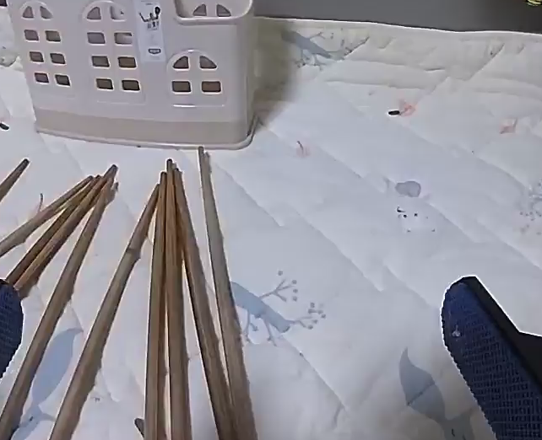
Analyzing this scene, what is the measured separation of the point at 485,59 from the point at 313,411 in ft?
1.164

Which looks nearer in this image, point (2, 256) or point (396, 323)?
point (396, 323)

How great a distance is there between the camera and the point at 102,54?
1.168 ft

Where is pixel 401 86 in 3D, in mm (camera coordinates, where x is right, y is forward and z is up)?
(120, 451, 118)

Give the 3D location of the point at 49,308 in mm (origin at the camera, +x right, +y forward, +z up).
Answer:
(-124, 275, -54)

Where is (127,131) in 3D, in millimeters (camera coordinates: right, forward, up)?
(-115, 399, 70)

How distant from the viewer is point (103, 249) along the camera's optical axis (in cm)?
31.9

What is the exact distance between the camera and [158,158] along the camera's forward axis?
0.393 m

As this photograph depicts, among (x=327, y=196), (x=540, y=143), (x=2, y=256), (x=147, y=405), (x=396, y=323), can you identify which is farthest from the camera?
(x=540, y=143)

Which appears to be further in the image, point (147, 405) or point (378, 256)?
point (378, 256)

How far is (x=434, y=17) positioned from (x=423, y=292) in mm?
270

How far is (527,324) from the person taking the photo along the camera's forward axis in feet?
0.889

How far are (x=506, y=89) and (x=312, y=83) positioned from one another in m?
0.185

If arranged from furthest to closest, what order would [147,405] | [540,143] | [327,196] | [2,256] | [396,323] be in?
[540,143] → [327,196] → [2,256] → [396,323] → [147,405]

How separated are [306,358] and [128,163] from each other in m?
0.211

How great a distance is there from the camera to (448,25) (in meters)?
0.436

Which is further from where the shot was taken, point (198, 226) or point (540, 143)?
point (540, 143)

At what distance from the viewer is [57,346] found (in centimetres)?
26.2

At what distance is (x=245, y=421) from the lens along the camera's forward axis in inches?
9.08

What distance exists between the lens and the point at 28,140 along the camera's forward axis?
16.11 inches

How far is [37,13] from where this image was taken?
34.1 centimetres

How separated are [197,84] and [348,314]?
198 mm

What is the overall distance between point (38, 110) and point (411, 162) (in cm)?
31.2
